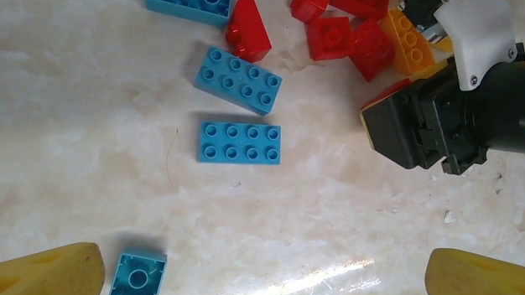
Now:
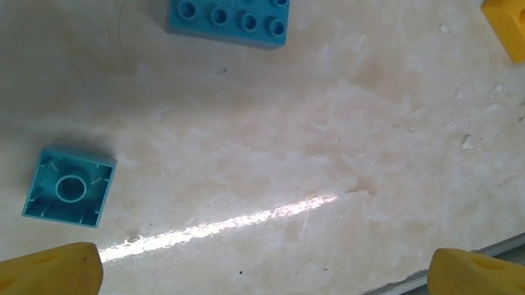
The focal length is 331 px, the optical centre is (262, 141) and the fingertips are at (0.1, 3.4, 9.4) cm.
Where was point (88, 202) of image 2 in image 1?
[148, 287]
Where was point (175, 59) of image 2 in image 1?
[204, 179]
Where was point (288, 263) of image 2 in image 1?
out of view
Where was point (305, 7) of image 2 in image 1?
[294, 131]
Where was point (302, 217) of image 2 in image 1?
[308, 291]
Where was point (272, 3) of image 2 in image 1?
[268, 138]
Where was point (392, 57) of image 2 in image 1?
[369, 156]
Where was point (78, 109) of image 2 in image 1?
[141, 221]
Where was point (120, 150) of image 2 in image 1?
[169, 247]
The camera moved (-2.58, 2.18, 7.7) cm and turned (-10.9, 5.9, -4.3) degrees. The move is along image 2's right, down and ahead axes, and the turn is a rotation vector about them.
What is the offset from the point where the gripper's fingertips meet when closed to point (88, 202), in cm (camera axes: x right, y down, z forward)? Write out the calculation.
Match in image 1: (148, 287)
Lens distortion: small
Without the rotation = (148, 287) rotated by (10.9, -5.9, 4.3) degrees = (108, 211)
Disparity in x = 108 - 88 = 20 px
Pixels from centre = 108 - 262 = -154 px
Depth = (focal length * move right - pixels from centre * move ahead) / disparity = (331 * (-2.58) - (-154) * 7.7) / 20 = (-853.98 - (-1185.8)) / 20 = 331.82 / 20 = 16.6 cm
Right of the camera = (x - centre x) * depth / focal length = (88 - 262) * 16.6 / 331 = -8.7 cm
Down from the camera = (y - centre y) * depth / focal length = (202 - 141) * 16.6 / 331 = 3.1 cm
From the fingertips = (right, down, depth) - fingertips = (-8.7, 3.1, 16.6) - (0.1, 3.4, 9.4) = (-8.8, -0.3, 7.2) cm
Is that point where the fingertips would close? no
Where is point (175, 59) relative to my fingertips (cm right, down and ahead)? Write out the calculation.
Match in image 1: (204, 179)
Lens distortion: small
Without the rotation = (204, 179) rotated by (10.9, -5.9, 4.3) degrees = (168, 110)
Disparity in y = 110 - 59 = 51 px
Pixels from centre = 110 - 141 = -31 px
Depth = (focal length * move down - pixels from centre * move ahead) / disparity = (331 * 2.18 - (-31) * 7.7) / 51 = (721.58 - (-238.7)) / 51 = 960.28 / 51 = 18.8 cm
Right of the camera = (x - centre x) * depth / focal length = (175 - 262) * 18.8 / 331 = -4.9 cm
Down from the camera = (y - centre y) * depth / focal length = (59 - 141) * 18.8 / 331 = -4.7 cm
From the fingertips = (right, down, depth) - fingertips = (-4.9, -4.7, 18.8) - (0.1, 3.4, 9.4) = (-5.0, -8.1, 9.4) cm
Is that point where the fingertips would close? no
